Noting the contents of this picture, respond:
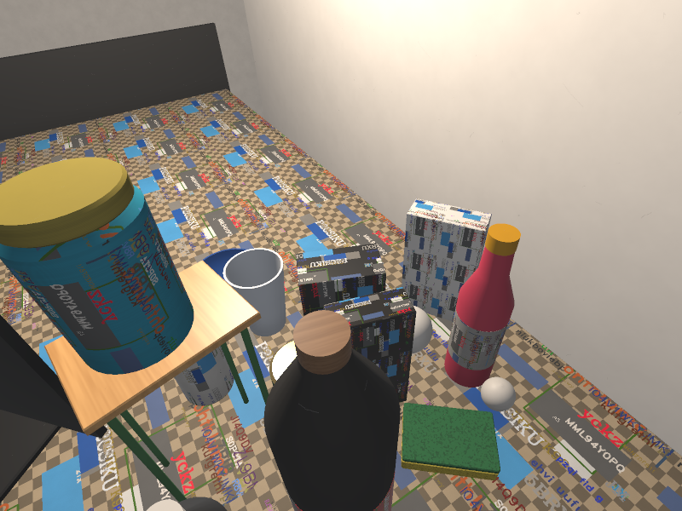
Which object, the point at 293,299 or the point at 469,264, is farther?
the point at 293,299

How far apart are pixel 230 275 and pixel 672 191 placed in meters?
0.560

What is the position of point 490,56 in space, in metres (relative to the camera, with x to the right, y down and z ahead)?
(0.229, -0.305, 0.610)

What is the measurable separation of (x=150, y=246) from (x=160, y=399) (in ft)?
1.175

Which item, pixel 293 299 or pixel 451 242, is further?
pixel 293 299

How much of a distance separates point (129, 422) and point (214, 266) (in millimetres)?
330

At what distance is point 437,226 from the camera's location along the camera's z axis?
0.503 meters

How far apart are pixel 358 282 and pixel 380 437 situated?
0.357 metres

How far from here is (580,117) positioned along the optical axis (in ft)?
1.729

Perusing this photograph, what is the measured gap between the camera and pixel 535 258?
0.682 meters

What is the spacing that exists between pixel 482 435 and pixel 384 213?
2.302ft

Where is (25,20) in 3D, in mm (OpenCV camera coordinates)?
(-1681, -1254, 2117)

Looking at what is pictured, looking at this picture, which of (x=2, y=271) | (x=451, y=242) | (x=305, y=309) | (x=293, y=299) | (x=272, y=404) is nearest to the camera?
(x=272, y=404)

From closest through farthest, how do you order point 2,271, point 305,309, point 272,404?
point 272,404
point 305,309
point 2,271

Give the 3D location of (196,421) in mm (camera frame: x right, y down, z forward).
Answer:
(-182, 208, 500)

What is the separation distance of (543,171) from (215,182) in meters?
0.699

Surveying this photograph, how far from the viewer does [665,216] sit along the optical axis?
485 millimetres

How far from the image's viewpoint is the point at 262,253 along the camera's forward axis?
22.54 inches

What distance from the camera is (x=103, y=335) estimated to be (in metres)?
0.251

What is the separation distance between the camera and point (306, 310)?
0.606m

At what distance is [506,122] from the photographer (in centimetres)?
62.9

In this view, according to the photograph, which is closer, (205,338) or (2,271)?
(205,338)

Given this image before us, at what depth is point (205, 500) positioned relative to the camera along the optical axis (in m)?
0.309
